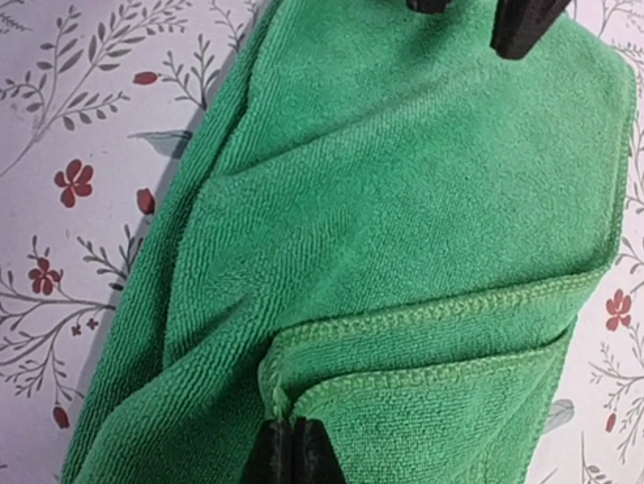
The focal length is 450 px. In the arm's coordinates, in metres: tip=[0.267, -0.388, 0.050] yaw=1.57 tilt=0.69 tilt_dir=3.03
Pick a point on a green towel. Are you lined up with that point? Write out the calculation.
Green towel: pixel (383, 237)
Spot straight below the gripper: (285, 417)
Error right in the image ≈ 0.031 m
Error up in the image ≈ 0.053 m
Image right, in the arm's axes = (cos(yaw), sin(yaw)) = (cos(1.57), sin(1.57)) = (0.001, 1.000)
Image up, in the arm's axes = (-sin(yaw), cos(yaw)) = (-1.000, 0.001)
Move = error right · image right + error up · image up = 0.031 · (0.001, 1.000) + 0.053 · (-1.000, 0.001) = (-0.053, 0.031) m
New position = tip + move = (0.267, -0.388) + (-0.053, 0.031) = (0.214, -0.357) m
Distance to move = √((-0.053)² + 0.031²) = 0.061 m
Lined up (within 0.02 m)? 0.061 ≥ 0.02, so no
